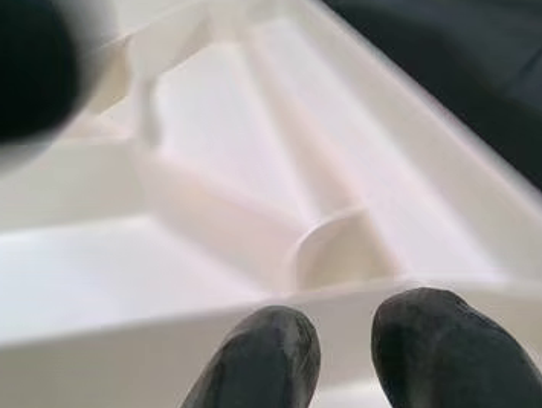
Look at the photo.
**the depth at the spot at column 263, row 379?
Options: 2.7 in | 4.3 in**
2.7 in

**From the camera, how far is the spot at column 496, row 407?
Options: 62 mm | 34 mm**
62 mm

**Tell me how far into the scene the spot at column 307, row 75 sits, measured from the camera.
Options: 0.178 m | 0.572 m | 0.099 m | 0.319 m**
0.319 m

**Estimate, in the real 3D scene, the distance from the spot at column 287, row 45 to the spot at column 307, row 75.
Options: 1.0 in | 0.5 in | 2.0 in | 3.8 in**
2.0 in

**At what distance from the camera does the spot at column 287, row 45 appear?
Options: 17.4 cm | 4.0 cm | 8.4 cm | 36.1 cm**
36.1 cm

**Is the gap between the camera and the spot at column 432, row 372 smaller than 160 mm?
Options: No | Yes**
Yes

